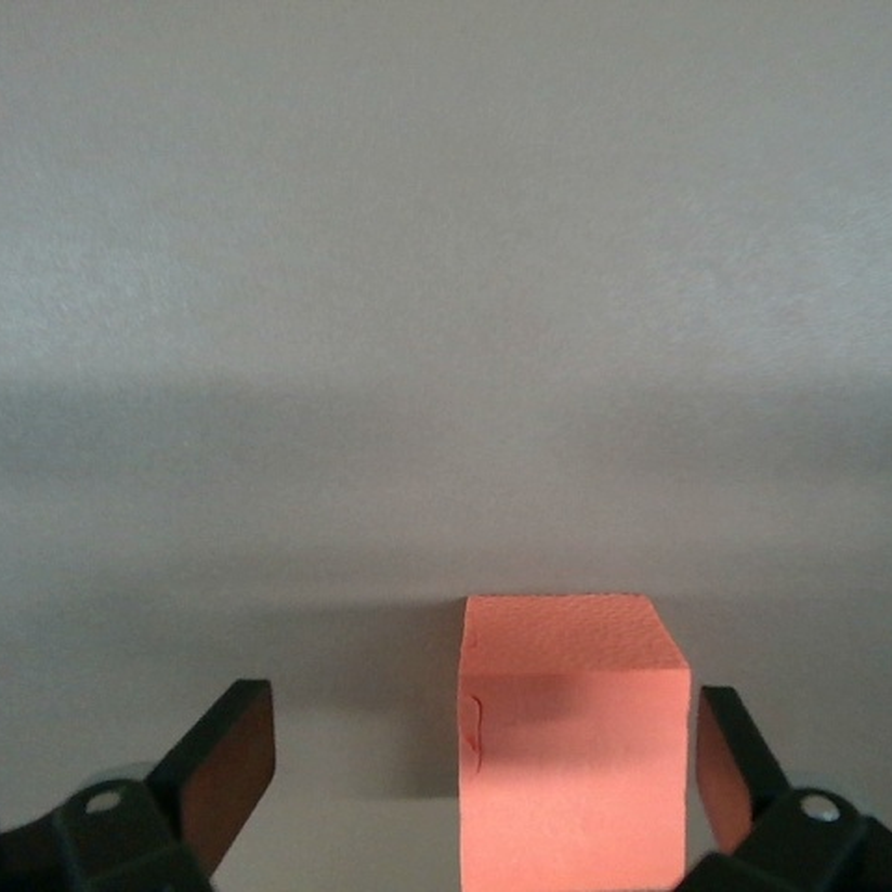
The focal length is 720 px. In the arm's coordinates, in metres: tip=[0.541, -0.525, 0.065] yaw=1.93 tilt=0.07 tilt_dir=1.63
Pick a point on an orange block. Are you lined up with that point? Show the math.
Orange block: pixel (573, 734)
Where the gripper would land: (486, 701)
Error right in the picture ~ 0.021 m
Error up in the picture ~ -0.009 m
Picture right, in the arm's axes = (cos(yaw), sin(yaw)) = (cos(1.93), sin(1.93)) = (-0.352, 0.936)
Picture up, in the arm's axes = (-sin(yaw), cos(yaw)) = (-0.936, -0.352)
Move = error right * picture right + error up * picture up = 0.021 * (-0.352, 0.936) + (-0.009) * (-0.936, -0.352) = (0.001, 0.023) m
New position = tip + move = (0.541, -0.525) + (0.001, 0.023) = (0.542, -0.502) m
Distance to move = sqrt(0.001**2 + 0.023**2) = 0.023 m
Lined up (within 0.02 m)? 0.023 >= 0.02, so no
